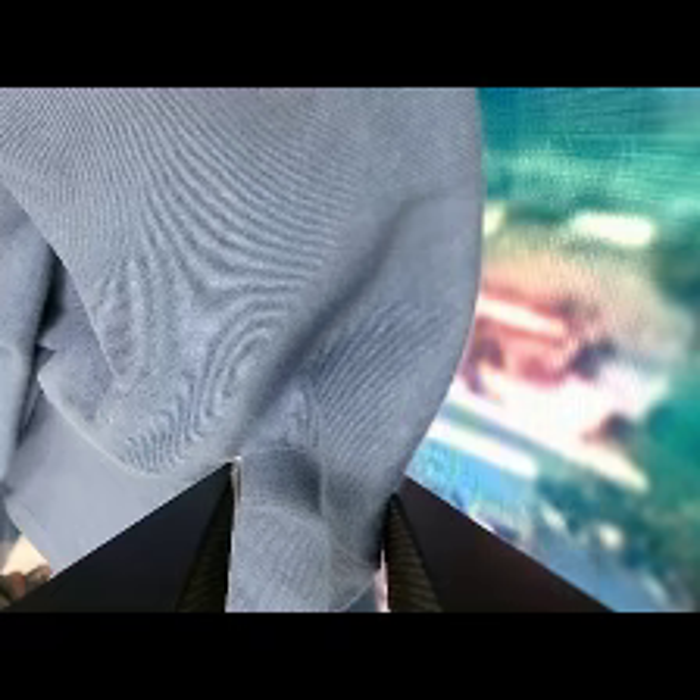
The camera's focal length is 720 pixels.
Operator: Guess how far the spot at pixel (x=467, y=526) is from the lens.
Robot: approx. 155 millimeters
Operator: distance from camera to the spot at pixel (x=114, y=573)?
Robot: approx. 130 millimeters
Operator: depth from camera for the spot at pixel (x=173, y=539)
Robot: approx. 144 millimeters
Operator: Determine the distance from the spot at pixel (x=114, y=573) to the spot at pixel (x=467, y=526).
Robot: approx. 74 millimeters
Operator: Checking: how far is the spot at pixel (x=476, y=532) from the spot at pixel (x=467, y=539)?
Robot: approx. 7 millimeters
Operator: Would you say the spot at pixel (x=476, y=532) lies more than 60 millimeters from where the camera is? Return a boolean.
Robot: true
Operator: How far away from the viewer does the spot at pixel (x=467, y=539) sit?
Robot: approx. 146 millimeters
